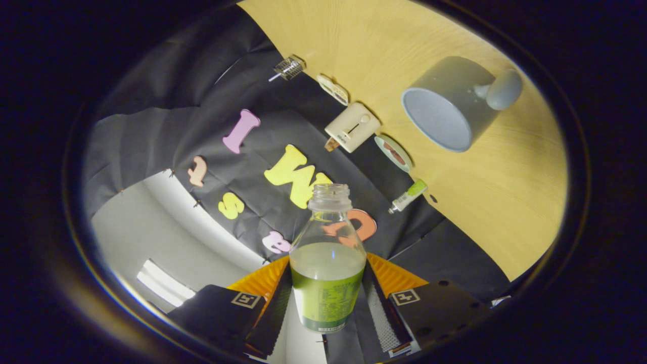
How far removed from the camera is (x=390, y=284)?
0.251 ft

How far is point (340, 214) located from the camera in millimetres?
109

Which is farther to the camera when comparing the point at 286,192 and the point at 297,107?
the point at 286,192

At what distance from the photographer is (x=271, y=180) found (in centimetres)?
93.4

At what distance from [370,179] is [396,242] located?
23.80 inches

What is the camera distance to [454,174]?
325 mm

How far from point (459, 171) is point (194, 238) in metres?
1.994

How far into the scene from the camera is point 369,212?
3.190ft

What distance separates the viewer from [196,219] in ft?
3.778

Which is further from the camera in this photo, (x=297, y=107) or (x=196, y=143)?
(x=196, y=143)

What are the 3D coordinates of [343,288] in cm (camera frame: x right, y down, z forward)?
(1.1, 8.4, 9.3)

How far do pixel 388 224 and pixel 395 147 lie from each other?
675 millimetres

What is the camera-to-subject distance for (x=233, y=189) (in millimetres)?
956

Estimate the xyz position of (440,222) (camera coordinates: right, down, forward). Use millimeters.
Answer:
(749, 277, 871)

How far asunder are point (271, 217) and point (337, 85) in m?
0.933

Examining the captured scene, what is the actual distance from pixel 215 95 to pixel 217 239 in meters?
1.423

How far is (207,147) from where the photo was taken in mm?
899

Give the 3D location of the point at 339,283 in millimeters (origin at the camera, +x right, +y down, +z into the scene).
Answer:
(8, 76, 91)

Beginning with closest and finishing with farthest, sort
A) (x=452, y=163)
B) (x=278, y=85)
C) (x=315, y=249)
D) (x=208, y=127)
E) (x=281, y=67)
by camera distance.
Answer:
(x=315, y=249), (x=452, y=163), (x=281, y=67), (x=278, y=85), (x=208, y=127)

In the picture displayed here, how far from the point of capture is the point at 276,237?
107.6cm

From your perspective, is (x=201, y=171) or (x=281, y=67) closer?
(x=281, y=67)

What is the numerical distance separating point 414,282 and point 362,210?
35.86 inches

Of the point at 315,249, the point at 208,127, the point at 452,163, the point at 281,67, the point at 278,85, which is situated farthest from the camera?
the point at 208,127
